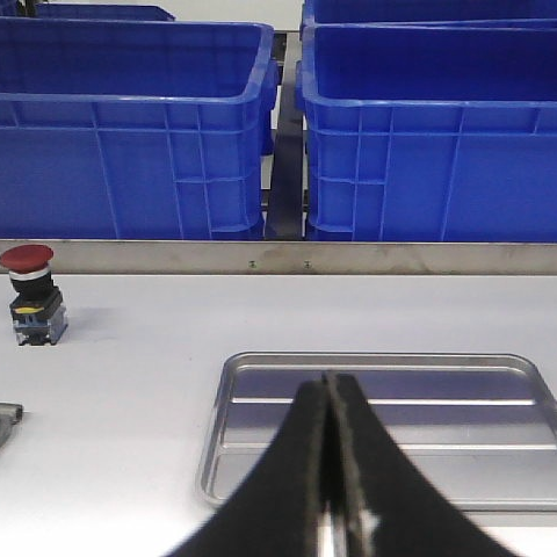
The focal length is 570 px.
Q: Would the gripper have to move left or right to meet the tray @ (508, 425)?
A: Right.
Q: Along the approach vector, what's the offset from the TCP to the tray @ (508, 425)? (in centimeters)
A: 22.8 centimeters.
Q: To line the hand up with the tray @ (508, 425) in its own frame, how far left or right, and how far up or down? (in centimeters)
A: 12.4 centimeters right; 16.6 centimeters down.
